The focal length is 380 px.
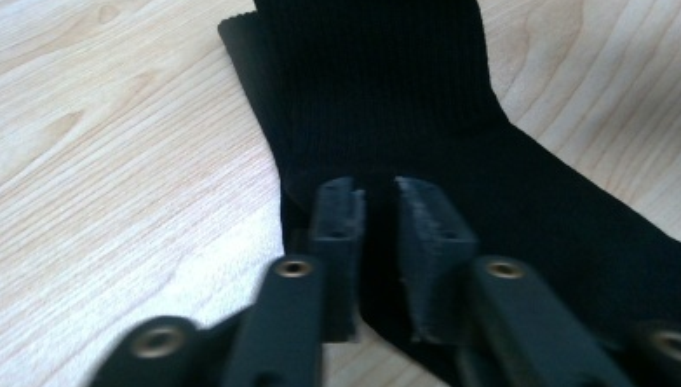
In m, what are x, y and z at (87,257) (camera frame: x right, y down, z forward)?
(-0.090, 0.023, 0.134)

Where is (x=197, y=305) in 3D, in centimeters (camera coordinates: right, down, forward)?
(-4.7, 3.7, 12.4)

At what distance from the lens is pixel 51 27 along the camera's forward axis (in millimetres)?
197

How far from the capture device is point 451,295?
0.076 metres

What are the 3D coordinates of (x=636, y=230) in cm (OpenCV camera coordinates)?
(8.3, 1.0, 10.5)

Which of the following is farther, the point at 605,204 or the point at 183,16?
the point at 183,16

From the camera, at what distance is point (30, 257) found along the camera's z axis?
135mm

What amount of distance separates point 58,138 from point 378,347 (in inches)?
6.20

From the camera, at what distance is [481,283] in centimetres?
6.6

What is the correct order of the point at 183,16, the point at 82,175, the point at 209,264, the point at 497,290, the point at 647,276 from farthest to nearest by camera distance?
the point at 183,16 → the point at 82,175 → the point at 209,264 → the point at 647,276 → the point at 497,290

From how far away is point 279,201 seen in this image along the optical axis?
0.454 feet

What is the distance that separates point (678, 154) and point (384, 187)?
114 millimetres

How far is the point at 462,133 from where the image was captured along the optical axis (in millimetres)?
141

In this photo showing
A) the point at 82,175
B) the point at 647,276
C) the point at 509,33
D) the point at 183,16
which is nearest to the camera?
the point at 647,276

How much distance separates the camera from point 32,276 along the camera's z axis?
5.19 inches

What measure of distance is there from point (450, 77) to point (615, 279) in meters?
0.087

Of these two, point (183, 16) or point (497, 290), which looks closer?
point (497, 290)

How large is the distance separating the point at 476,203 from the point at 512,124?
44 millimetres

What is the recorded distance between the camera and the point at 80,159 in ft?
0.508

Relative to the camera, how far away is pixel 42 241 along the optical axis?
0.138 meters

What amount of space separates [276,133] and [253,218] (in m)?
0.037

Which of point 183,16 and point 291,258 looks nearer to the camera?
point 291,258

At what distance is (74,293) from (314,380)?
0.391 ft
